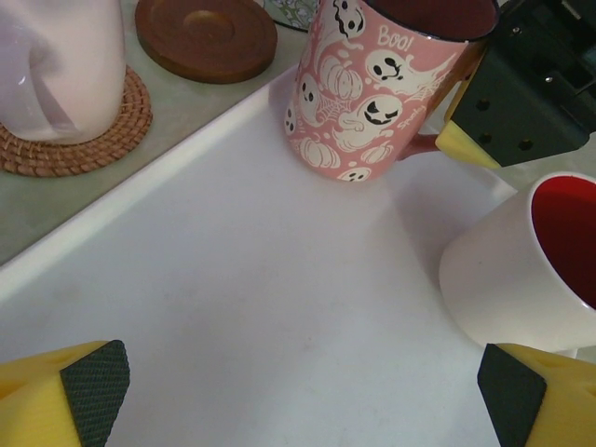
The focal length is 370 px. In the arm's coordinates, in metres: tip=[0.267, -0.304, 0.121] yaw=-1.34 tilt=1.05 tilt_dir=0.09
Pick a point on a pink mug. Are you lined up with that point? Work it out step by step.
Pink mug: pixel (368, 88)
Where the gripper would land if it went straight down: (253, 383)
Gap right in the picture ≈ 0.037 m
Gap up in the picture ≈ 0.127 m
Picture right, in the arm's axes = (cos(yaw), sin(yaw)) = (cos(-1.34), sin(-1.34)) = (0.229, -0.973)
Picture up, in the arm's axes = (-sin(yaw), cos(yaw)) = (0.973, 0.229)
Move = gap right * picture right + gap up * picture up = 0.037 * (0.229, -0.973) + 0.127 * (0.973, 0.229) = (0.132, -0.007) m
Target = tip + move = (0.267, -0.304) + (0.132, -0.007) = (0.399, -0.311) m
Distance to move = sqrt(0.132^2 + (-0.007)^2) = 0.132 m
Lined up (within 0.02 m)? 0.132 >= 0.02, so no
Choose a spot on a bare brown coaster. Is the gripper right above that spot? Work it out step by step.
Bare brown coaster: pixel (207, 35)
Where the gripper would land if it went straight down: (253, 383)
Gap right in the picture ≈ -0.058 m
Gap up in the picture ≈ 0.248 m
Picture right, in the arm's axes = (cos(yaw), sin(yaw)) = (cos(-1.34), sin(-1.34)) = (0.229, -0.973)
Picture up, in the arm's axes = (-sin(yaw), cos(yaw)) = (0.973, 0.229)
Move = gap right * picture right + gap up * picture up = -0.058 * (0.229, -0.973) + 0.248 * (0.973, 0.229) = (0.228, 0.113) m
Target = tip + move = (0.267, -0.304) + (0.228, 0.113) = (0.495, -0.191) m
Distance to move = sqrt(0.228^2 + 0.113^2) = 0.254 m
Lined up (within 0.02 m)? 0.254 >= 0.02, so no
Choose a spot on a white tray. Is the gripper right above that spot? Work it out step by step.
White tray: pixel (233, 307)
Where the gripper would land if it went straight down: (253, 383)
Gap right in the picture ≈ -0.014 m
Gap up in the picture ≈ 0.037 m
Picture right, in the arm's axes = (cos(yaw), sin(yaw)) = (cos(-1.34), sin(-1.34)) = (0.229, -0.973)
Picture up, in the arm's axes = (-sin(yaw), cos(yaw)) = (0.973, 0.229)
Move = gap right * picture right + gap up * picture up = -0.014 * (0.229, -0.973) + 0.037 * (0.973, 0.229) = (0.033, 0.022) m
Target = tip + move = (0.267, -0.304) + (0.033, 0.022) = (0.300, -0.282) m
Distance to move = sqrt(0.033^2 + 0.022^2) = 0.040 m
Lined up (within 0.02 m)? 0.040 >= 0.02, so no
